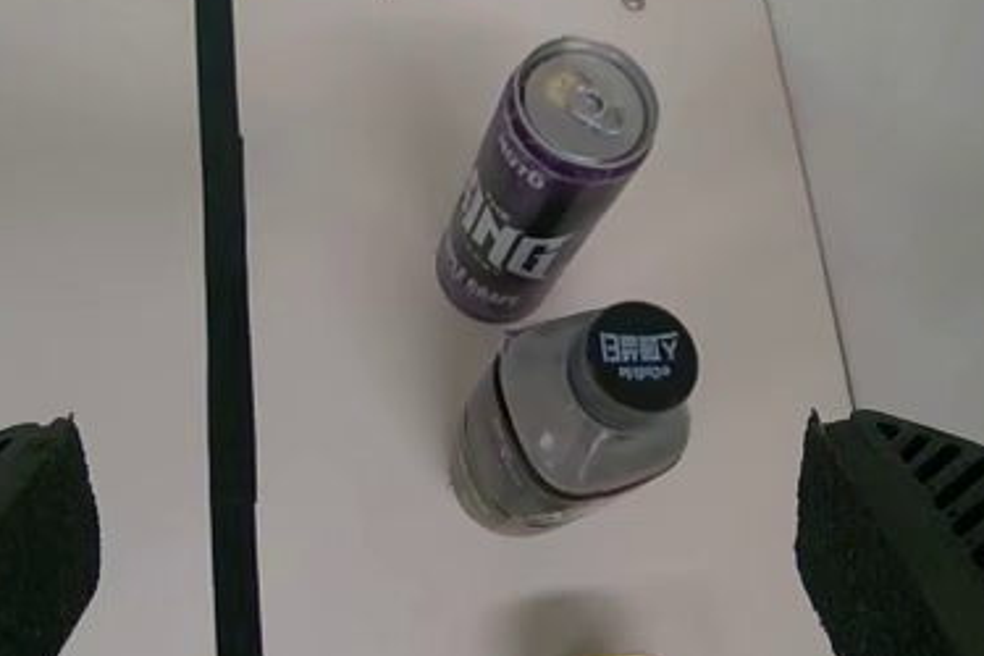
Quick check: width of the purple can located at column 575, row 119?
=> My estimate is 5.3 cm.
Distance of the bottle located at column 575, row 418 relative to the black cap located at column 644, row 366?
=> About 3.1 cm.
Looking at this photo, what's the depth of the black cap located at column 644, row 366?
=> Maybe 32.9 cm.
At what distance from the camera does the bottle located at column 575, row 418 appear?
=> 34.4 cm or so.
